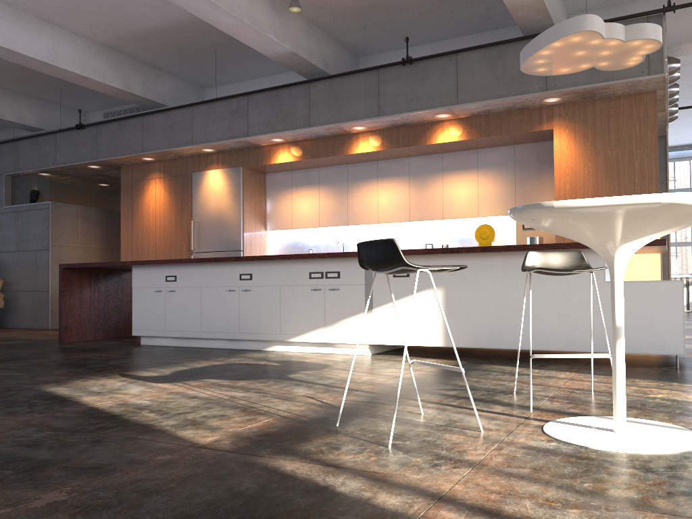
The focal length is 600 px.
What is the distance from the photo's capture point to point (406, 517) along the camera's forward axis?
1.62 metres

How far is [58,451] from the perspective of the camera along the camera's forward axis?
233 cm

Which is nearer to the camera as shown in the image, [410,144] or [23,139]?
[410,144]

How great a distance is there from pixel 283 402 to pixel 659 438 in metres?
1.86

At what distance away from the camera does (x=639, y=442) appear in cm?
234

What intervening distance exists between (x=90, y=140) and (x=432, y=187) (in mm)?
5657

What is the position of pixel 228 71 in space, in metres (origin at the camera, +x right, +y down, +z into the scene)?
(-2.20, -3.08, 9.16)

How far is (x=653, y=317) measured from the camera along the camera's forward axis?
4475 millimetres

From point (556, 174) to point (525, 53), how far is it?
1855 millimetres

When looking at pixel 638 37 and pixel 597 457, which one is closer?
pixel 597 457

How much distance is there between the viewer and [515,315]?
4933 millimetres

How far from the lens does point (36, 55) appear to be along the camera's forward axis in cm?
730

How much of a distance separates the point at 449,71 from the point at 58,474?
6092 millimetres

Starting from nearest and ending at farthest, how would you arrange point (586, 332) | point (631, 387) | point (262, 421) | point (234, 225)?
point (262, 421) < point (631, 387) < point (586, 332) < point (234, 225)

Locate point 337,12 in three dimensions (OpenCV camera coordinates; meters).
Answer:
(-0.41, -3.15, 7.24)

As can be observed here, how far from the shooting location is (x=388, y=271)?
2.55m

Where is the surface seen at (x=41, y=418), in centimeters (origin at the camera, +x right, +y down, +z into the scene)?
(-162, 72, 293)

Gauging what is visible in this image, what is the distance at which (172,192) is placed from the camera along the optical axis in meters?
9.49

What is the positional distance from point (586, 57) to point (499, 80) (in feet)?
4.82

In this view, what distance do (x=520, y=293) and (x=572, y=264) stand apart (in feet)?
5.10

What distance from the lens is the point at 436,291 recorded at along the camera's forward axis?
2519mm

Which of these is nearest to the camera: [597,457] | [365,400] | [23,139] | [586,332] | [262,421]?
[597,457]
